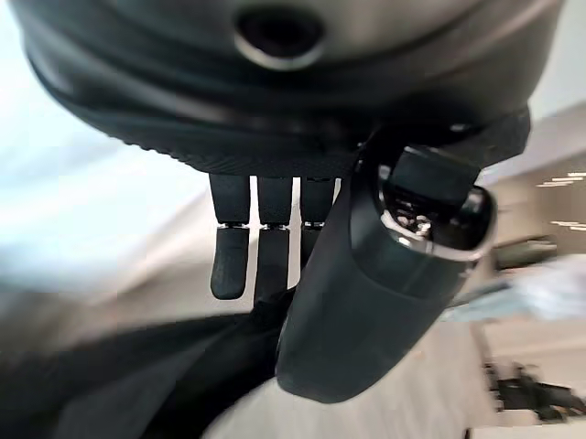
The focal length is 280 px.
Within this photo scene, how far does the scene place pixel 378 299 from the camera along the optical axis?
0.230 ft

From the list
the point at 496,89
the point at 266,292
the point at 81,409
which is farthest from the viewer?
the point at 266,292

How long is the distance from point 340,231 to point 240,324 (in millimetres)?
77

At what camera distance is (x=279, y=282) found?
16.0 centimetres

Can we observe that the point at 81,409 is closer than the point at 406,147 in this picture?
No

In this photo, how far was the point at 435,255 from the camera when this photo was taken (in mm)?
62

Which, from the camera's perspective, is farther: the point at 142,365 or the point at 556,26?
the point at 142,365

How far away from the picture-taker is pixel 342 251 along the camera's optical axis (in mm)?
70

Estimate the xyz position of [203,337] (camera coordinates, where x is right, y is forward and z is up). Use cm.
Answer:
(-4.4, 12.0, -4.6)

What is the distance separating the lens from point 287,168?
0.329 feet

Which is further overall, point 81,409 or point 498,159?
point 81,409

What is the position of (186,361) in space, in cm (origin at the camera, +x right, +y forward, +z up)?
(-4.9, 11.4, -5.4)

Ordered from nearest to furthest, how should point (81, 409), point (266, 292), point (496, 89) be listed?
point (496, 89)
point (81, 409)
point (266, 292)

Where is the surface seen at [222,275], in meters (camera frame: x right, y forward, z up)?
(-0.048, 0.159, -0.026)

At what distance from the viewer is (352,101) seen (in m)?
0.061

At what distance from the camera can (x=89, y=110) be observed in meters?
0.066

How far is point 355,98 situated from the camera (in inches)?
2.37

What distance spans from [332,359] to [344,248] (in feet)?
0.136

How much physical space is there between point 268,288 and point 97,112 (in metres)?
0.114

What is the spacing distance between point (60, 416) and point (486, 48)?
0.177m

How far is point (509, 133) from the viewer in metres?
0.068

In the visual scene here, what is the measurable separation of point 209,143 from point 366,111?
1.61 inches

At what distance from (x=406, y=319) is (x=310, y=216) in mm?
86
